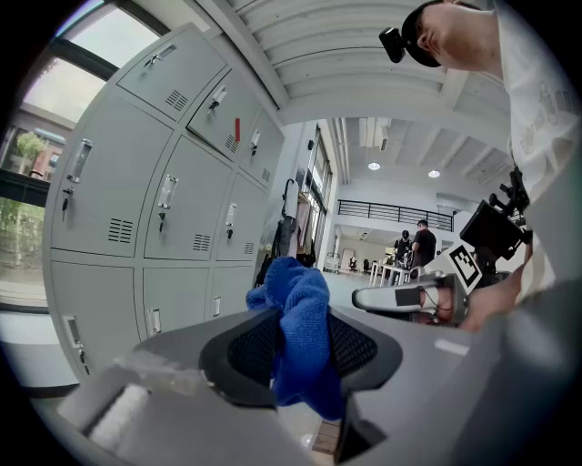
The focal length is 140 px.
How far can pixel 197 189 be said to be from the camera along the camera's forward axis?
43.6 cm

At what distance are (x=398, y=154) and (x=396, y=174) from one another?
3.217ft

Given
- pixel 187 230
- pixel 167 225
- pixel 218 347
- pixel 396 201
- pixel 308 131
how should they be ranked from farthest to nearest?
1. pixel 396 201
2. pixel 308 131
3. pixel 187 230
4. pixel 167 225
5. pixel 218 347

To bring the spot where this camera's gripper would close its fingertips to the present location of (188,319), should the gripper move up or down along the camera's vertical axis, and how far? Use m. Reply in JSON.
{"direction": "down", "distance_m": 0.293}

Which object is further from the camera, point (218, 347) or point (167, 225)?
point (167, 225)

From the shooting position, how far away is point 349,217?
5.191m

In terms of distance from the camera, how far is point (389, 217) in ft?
15.104

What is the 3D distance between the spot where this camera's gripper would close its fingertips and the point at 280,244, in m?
1.268

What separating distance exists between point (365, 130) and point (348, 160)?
4.216ft

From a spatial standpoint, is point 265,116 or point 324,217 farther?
point 324,217

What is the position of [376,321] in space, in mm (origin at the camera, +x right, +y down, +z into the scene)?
(51, 53, 69)

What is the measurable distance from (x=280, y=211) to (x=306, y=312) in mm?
1411

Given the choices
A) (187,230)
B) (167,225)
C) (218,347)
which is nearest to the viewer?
(218,347)

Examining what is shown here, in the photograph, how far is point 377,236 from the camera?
5117 millimetres

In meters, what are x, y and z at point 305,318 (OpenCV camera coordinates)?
(0.007, 0.054, 0.082)

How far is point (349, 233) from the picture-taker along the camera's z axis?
5.450m

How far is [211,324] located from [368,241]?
6.275 metres

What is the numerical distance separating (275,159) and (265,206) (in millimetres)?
325

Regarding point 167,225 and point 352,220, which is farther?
point 352,220

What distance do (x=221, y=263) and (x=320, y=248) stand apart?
13.813 feet

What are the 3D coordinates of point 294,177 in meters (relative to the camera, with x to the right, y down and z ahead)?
(0.008, -0.871, 1.949)

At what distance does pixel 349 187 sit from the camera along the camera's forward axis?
5.332 meters

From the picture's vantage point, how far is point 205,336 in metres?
0.049

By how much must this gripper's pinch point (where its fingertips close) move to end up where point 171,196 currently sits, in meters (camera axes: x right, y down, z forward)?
(-0.407, -0.183, 0.244)

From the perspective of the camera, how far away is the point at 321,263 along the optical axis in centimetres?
446.8

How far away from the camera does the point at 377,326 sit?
0.208 ft

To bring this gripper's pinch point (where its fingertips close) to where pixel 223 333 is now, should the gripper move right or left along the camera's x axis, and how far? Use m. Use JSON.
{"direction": "left", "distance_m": 0.042}
